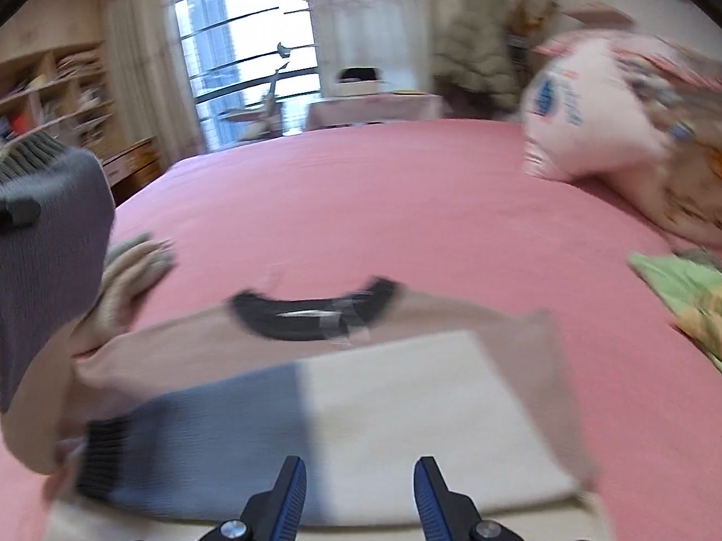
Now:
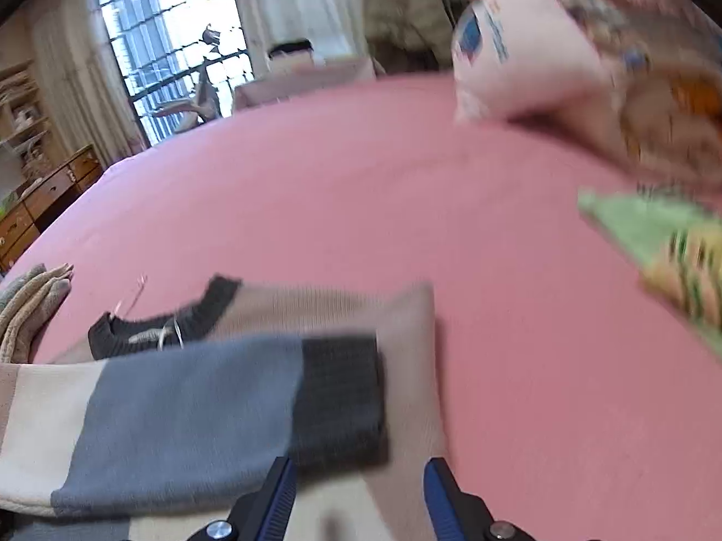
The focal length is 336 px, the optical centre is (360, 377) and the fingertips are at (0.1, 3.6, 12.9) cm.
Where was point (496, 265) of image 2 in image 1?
[580, 300]
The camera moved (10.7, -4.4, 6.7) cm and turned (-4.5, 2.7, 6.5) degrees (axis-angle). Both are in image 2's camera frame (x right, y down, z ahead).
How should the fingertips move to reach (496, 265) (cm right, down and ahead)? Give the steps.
Match in image 1: (580, 300)
Lens distortion: too large to triangulate
Depth by eye ≈ 24.9 cm
Right of the camera ≈ 11.2 cm
Down from the camera ≈ -9.3 cm
Offset = (right, down, depth) - fingertips = (11.2, -9.3, 24.9) - (0.1, 3.6, 12.9) = (11.1, -12.9, 12.0) cm
Between the fingers? no
